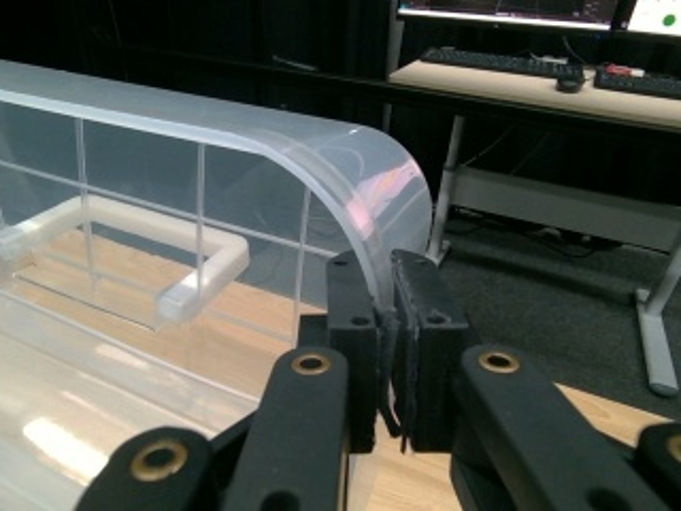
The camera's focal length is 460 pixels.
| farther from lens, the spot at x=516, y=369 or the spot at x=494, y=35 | the spot at x=494, y=35 |
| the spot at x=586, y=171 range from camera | 1.75m |
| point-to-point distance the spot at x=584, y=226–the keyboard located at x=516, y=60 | 0.61m |
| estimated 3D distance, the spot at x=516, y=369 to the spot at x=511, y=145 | 1.84m |
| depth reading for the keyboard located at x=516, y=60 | 1.31m |
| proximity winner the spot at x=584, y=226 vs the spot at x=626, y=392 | the spot at x=626, y=392 |
